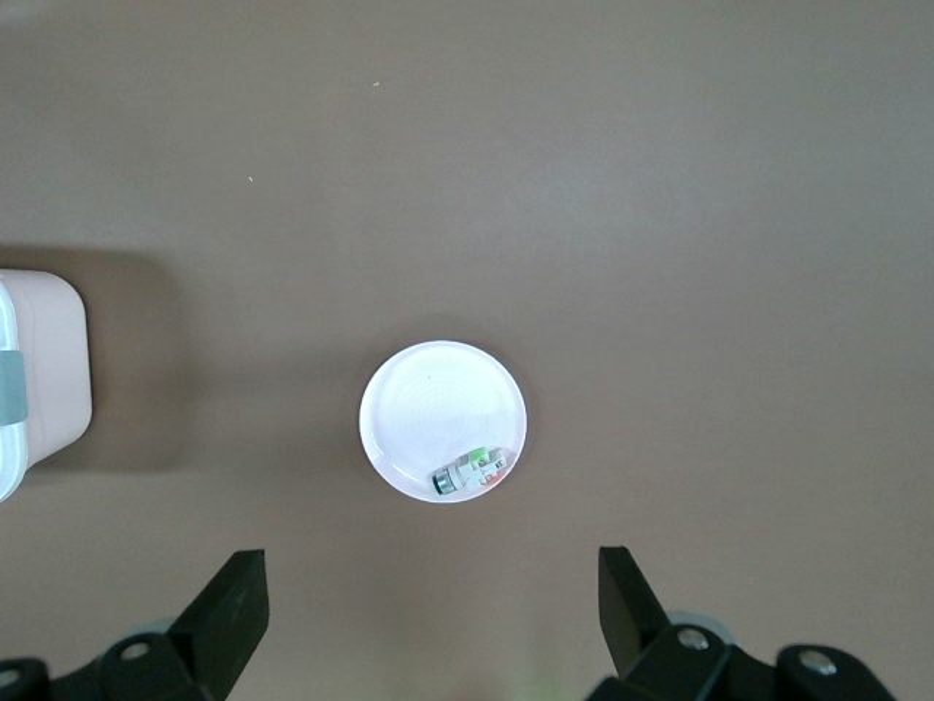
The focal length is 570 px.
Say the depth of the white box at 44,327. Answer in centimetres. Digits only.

54.5

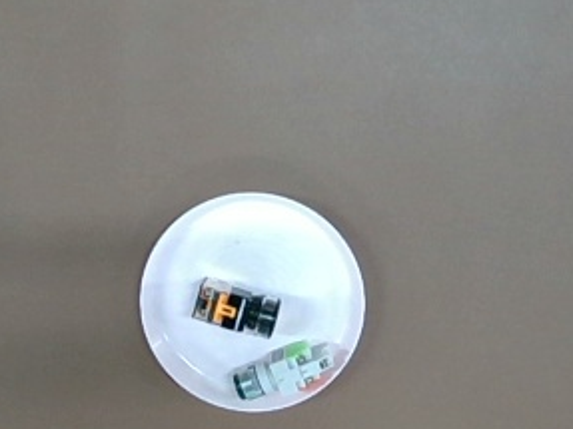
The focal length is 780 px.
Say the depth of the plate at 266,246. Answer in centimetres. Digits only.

64.1

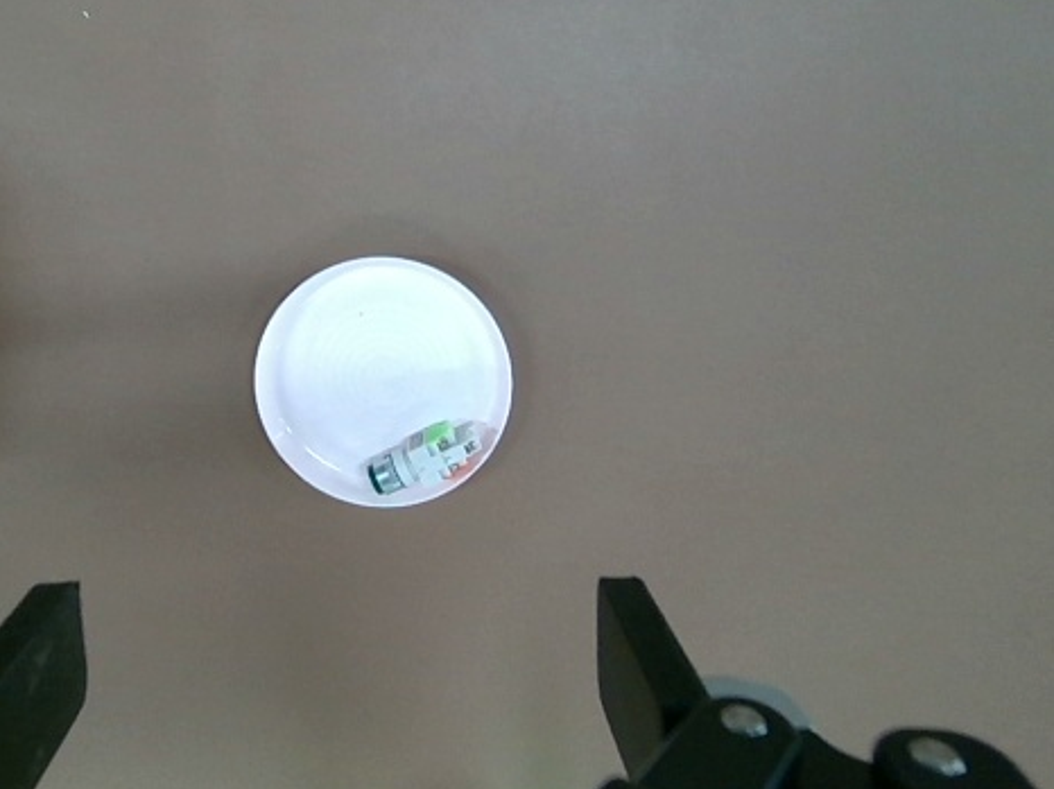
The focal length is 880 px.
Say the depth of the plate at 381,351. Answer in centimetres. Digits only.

63.7

